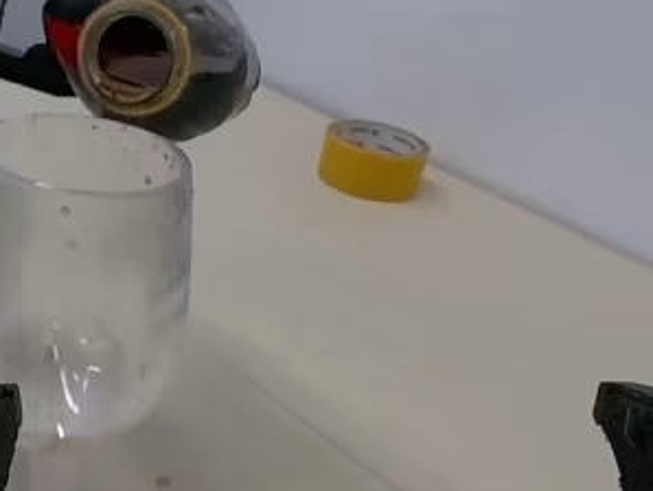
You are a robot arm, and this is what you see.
Report the point-to-point distance between the point at [132, 158] and the point at [215, 44]. (in cm) Answer in a sentence. -> From the point at [132, 158] to the point at [215, 44] it is 5.5 cm.
How far off is the point at [121, 487] from whoever took this picture (cm)? Answer in a sentence. -> From the lens, the point at [121, 487] is about 35.1 cm away.
Which sits closer to the camera, the point at [215, 44] or the point at [71, 435], in this frame? Answer in a sentence. -> Between the point at [215, 44] and the point at [71, 435], the one closer to the camera is the point at [71, 435].
Does the point at [132, 158] sit beyond the 10 cm mark from the camera? (Y/N) -> Y.
